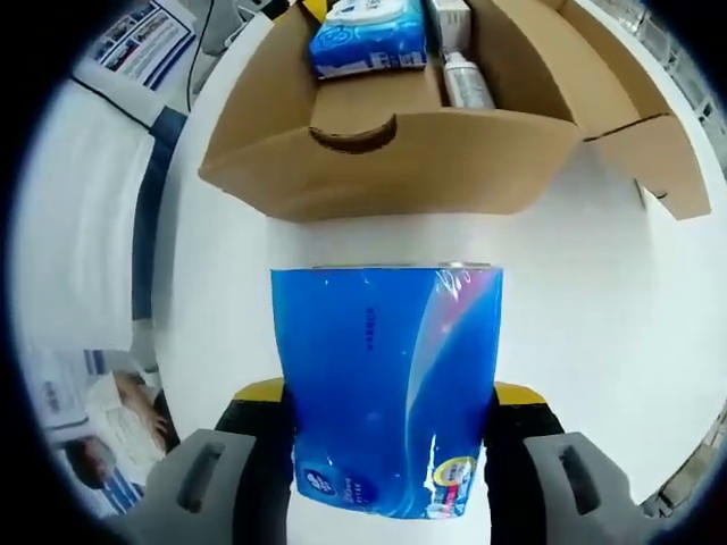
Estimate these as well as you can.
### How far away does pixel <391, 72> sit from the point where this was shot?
0.158 m

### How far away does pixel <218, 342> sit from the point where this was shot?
0.179 m

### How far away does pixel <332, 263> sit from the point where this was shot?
0.158 m

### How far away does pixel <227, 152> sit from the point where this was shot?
0.091 m

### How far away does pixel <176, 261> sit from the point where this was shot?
0.203 m

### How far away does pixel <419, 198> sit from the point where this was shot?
0.121 m

